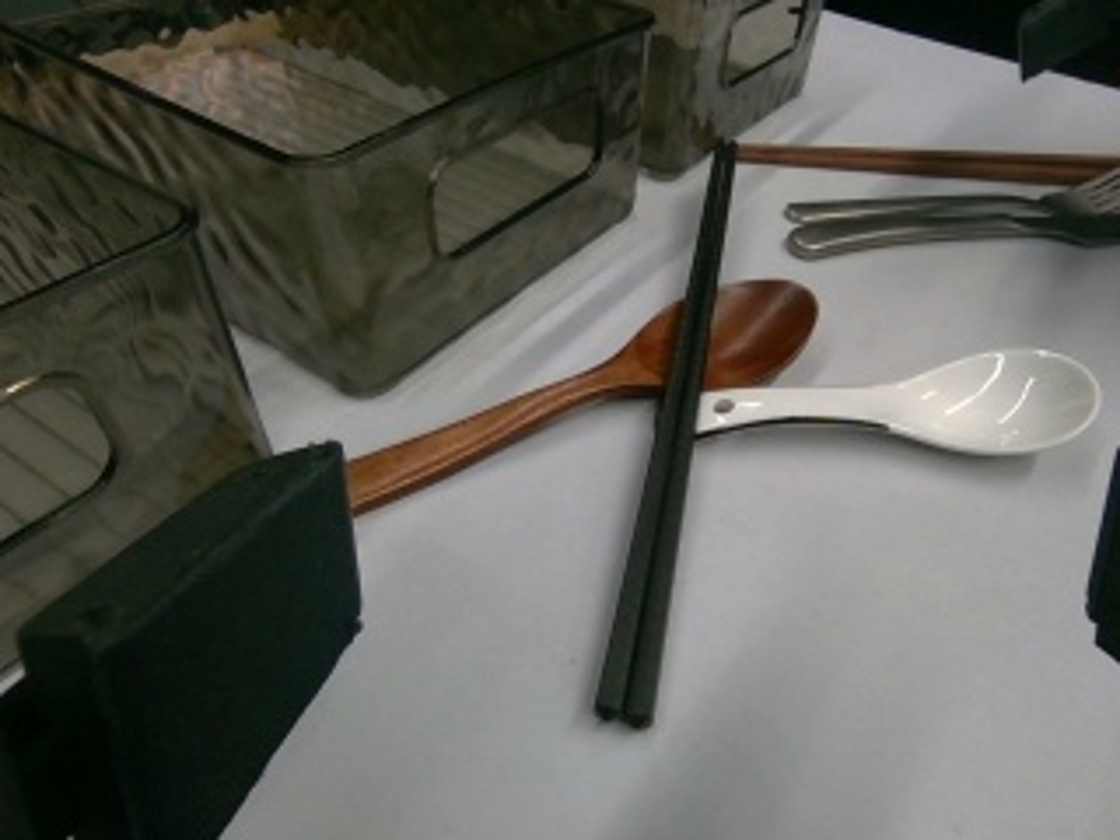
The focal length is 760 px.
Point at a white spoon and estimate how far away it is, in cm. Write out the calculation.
Pixel: (1006, 400)
Edge pixels: (701, 402), (1097, 402)
Apparent size = 1097 - 701 = 396 px
Physical size ≈ 11.8 cm
Distance = focal length × physical size / apparent size = 760 × 11.8 / 396 = 22.6 cm
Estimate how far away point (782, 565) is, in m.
0.200
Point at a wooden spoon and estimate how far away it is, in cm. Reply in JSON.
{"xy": [764, 320], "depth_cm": 24.5}
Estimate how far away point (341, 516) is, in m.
0.084
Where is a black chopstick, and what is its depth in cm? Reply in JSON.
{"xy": [642, 617], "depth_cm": 17.8}
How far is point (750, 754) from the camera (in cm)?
16.5
